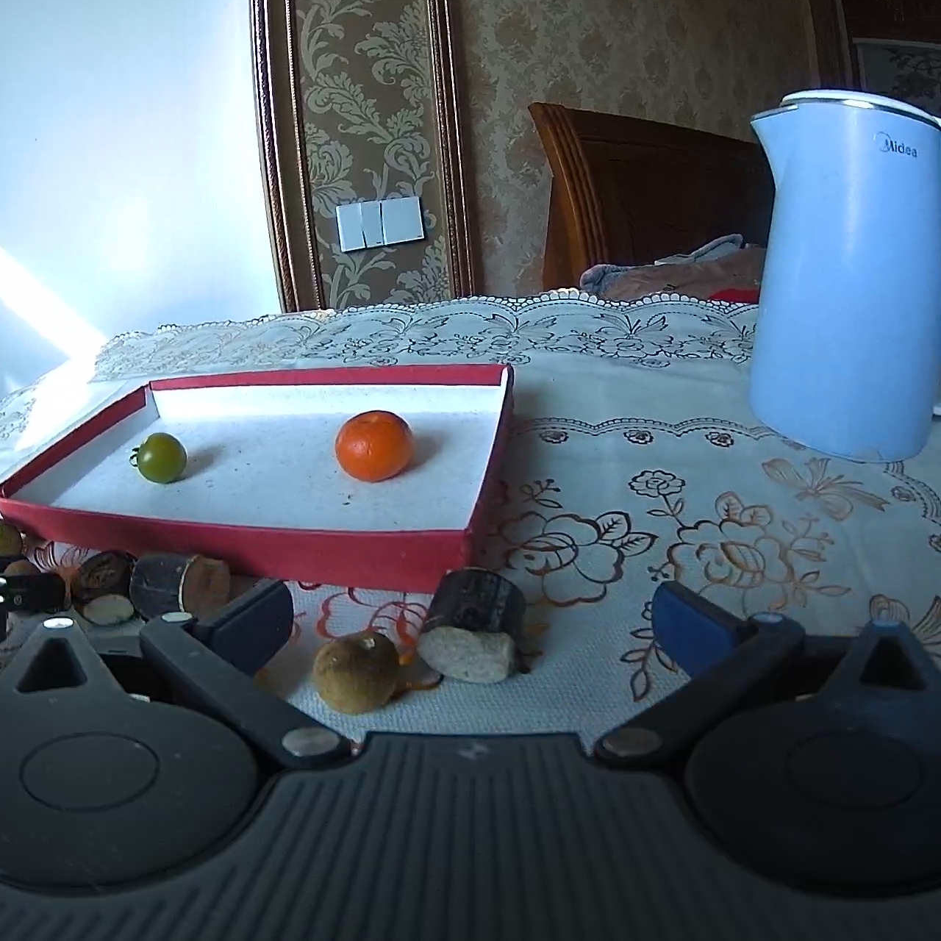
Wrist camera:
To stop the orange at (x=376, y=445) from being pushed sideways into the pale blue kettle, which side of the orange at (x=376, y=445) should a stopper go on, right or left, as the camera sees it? Right
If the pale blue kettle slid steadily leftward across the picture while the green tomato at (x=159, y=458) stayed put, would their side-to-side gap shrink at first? Yes
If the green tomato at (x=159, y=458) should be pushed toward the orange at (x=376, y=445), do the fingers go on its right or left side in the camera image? Left
